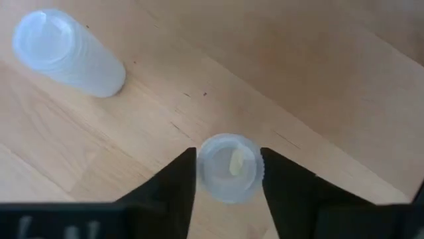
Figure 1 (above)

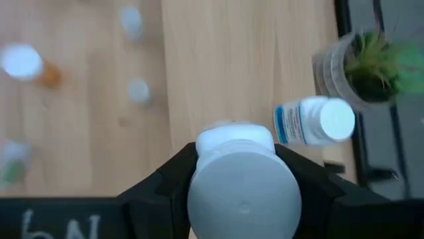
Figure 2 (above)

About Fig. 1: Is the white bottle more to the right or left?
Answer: left
